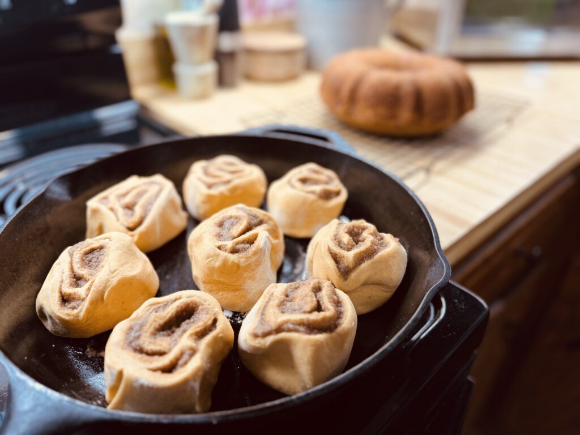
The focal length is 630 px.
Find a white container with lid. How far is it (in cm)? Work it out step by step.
Position in the image: (196, 79)
Opposite edges: (175, 79), (217, 79)
Size in the image = 217 - 175 = 42 px
Actual size ~ 6.8 cm
Depth = focal length * actual size / size in the image = 630 * 6.8 / 42 = 102.0 cm
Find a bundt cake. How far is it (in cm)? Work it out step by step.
Position in the image: (396, 92)
Opposite edges: (320, 86), (473, 97)
Size in the image = sqrt((473 - 320)**2 + (97 - 86)**2) = 153 px
Actual size ~ 22.5 cm
Depth = focal length * actual size / size in the image = 630 * 22.5 / 153 = 92.6 cm
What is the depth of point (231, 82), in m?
1.10
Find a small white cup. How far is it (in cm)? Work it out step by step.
Position in the image: (192, 36)
Opposite edges: (179, 11), (205, 63)
Size in the image = sqrt((205 - 179)**2 + (63 - 11)**2) = 58 px
Actual size ~ 8.9 cm
Depth = focal length * actual size / size in the image = 630 * 8.9 / 58 = 96.7 cm
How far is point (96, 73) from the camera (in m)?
0.90
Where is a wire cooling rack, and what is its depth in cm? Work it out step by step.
Position in the image: (405, 149)
Opposite edges: (240, 119), (507, 126)
Size in the image = sqrt((507 - 240)**2 + (126 - 119)**2) = 267 px
Actual size ~ 41.2 cm
Depth = focal length * actual size / size in the image = 630 * 41.2 / 267 = 97.2 cm
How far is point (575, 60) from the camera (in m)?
1.25
